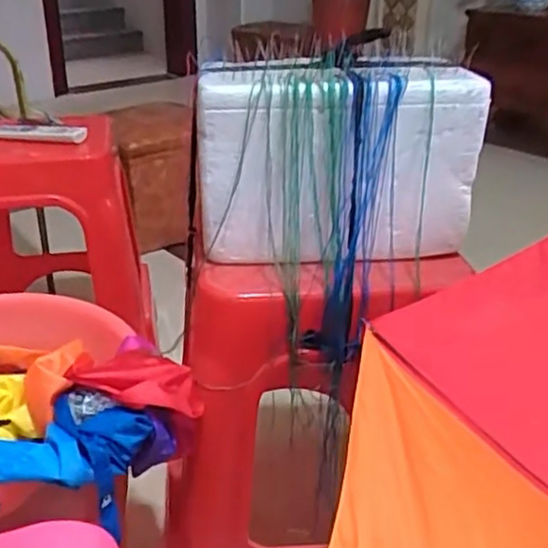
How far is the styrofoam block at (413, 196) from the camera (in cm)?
64.9
